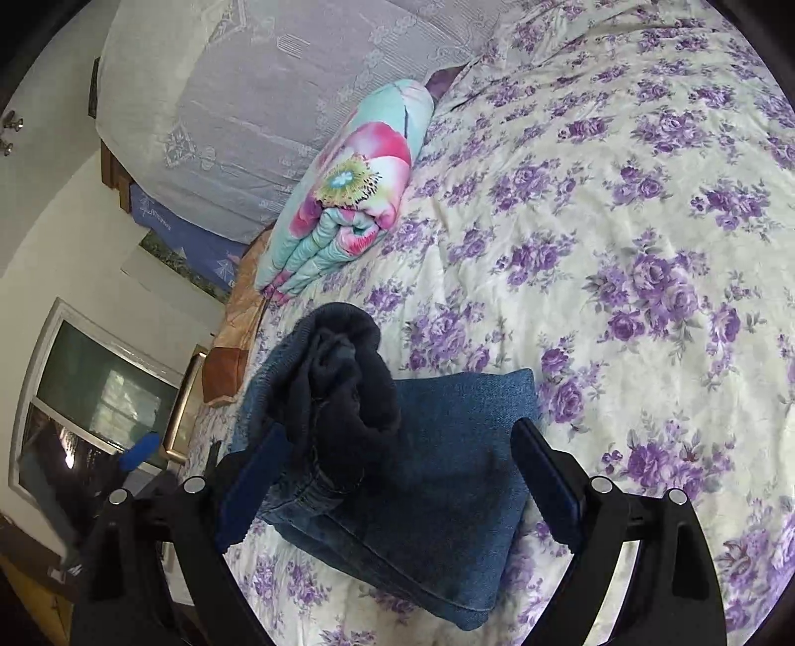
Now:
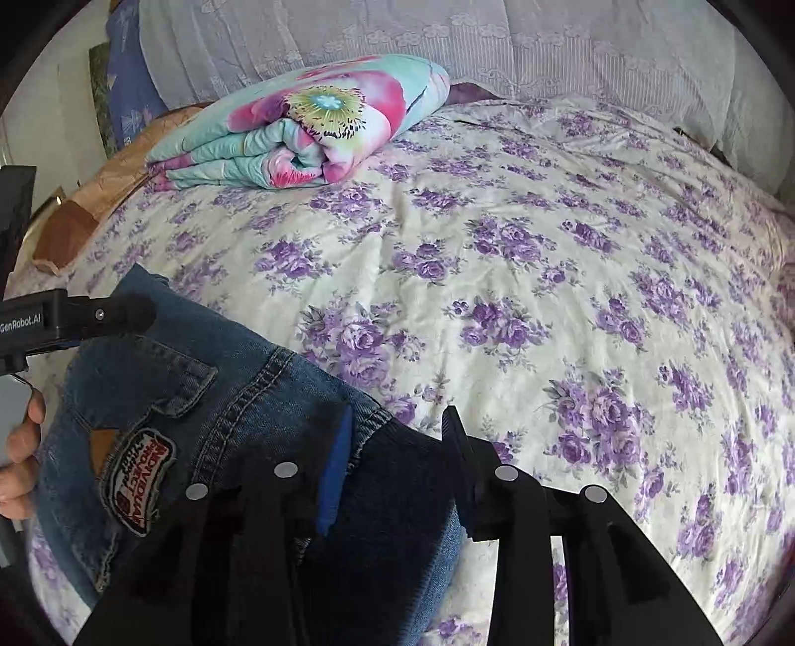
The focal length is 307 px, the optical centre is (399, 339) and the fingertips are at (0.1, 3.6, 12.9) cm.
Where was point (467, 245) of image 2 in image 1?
[494, 211]
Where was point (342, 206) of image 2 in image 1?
[402, 241]
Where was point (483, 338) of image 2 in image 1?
[525, 275]
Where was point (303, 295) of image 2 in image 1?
[400, 318]
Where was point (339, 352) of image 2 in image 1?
[432, 341]
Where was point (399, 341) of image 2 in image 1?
[468, 312]
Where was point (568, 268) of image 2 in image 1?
[575, 171]
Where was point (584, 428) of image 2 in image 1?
[630, 303]
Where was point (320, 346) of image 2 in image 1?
[420, 343]
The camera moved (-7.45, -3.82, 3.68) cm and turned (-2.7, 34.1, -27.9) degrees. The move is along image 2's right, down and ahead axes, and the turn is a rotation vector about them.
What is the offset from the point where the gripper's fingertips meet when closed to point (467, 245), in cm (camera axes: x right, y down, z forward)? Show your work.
Same point in image 1: (494, 211)
Lens distortion: too large to triangulate
Depth by eye ≈ 23.9 cm
Right of the camera ≈ 5.6 cm
Down from the camera ≈ -7.6 cm
Offset = (right, down, depth) − fingertips = (5.6, -7.6, 23.9) − (0.1, 3.6, 12.9) = (5.5, -11.2, 11.0) cm
Would the fingertips close on that exact spot? no
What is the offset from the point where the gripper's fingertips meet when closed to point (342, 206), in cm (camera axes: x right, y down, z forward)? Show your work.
Same point in image 1: (402, 241)
Lens distortion: too large to triangulate
Depth by eye ≈ 26.6 cm
Right of the camera ≈ -5.4 cm
Down from the camera ≈ -12.5 cm
Offset = (right, down, depth) − fingertips = (-5.4, -12.5, 26.6) − (0.1, 3.6, 12.9) = (-5.5, -16.1, 13.7) cm
Would the fingertips close on that exact spot? no
